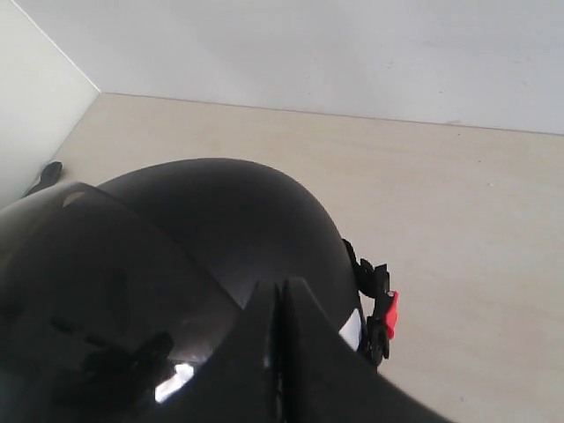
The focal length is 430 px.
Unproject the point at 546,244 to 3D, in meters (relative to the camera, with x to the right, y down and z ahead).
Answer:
(0.309, 0.059, 0.510)

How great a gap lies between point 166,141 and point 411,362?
63.6 cm

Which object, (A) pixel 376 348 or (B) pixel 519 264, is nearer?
(A) pixel 376 348

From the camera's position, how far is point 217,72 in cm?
80.5

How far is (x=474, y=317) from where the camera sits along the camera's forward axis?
1.629ft

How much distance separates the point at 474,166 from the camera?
0.600 meters

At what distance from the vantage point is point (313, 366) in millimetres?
75

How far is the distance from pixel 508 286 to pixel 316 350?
0.496 metres

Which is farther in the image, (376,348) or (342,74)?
(342,74)

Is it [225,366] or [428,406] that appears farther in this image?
[428,406]

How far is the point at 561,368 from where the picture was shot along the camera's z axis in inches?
17.29

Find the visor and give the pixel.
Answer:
[88, 283]

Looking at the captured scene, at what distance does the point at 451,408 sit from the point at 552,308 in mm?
153

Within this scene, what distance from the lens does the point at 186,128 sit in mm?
903

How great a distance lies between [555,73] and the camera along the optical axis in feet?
1.638

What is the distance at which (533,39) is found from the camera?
1.558 feet

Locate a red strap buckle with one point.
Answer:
(391, 309)

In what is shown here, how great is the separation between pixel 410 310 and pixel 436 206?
0.149 metres

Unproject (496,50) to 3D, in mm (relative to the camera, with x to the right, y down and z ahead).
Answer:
(250, -166, 509)
